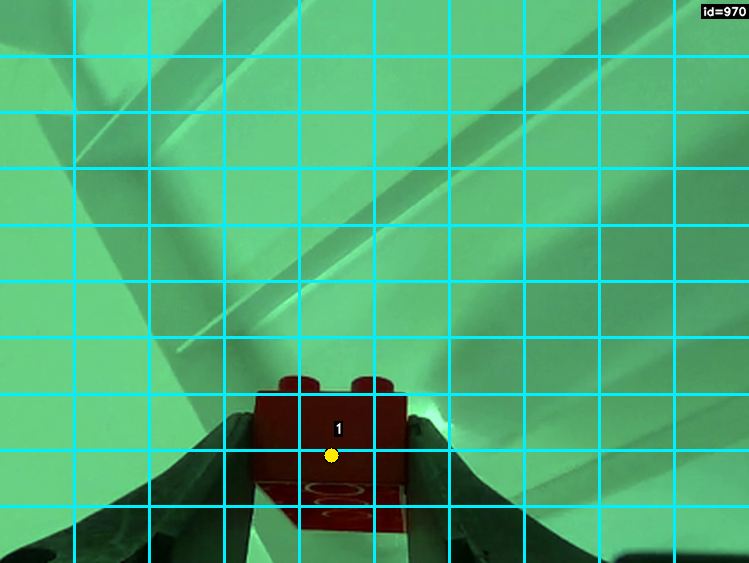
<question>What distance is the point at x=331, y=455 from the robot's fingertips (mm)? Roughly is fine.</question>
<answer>10 millimetres</answer>
